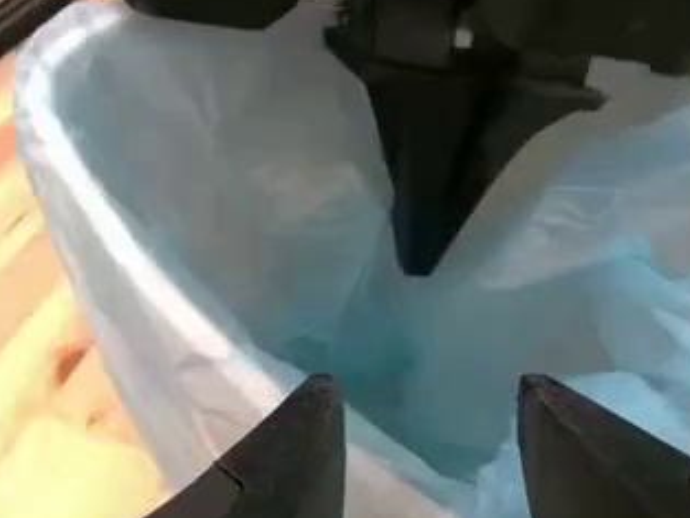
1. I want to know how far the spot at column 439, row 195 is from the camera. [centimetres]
22 centimetres
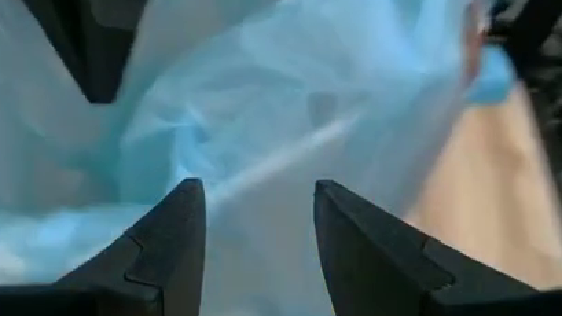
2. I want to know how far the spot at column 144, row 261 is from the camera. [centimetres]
7 centimetres
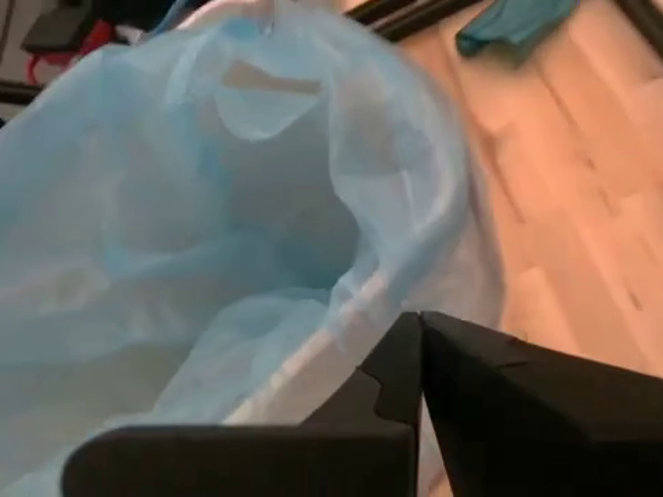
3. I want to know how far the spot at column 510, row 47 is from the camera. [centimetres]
48 centimetres
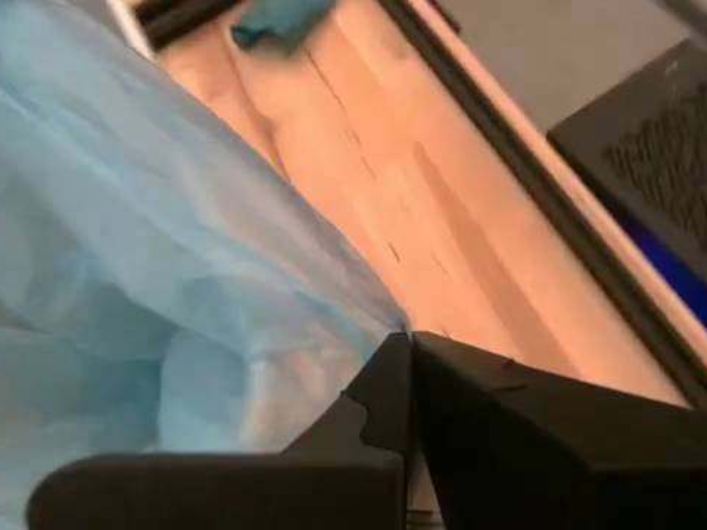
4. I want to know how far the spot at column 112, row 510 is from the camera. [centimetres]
4 centimetres
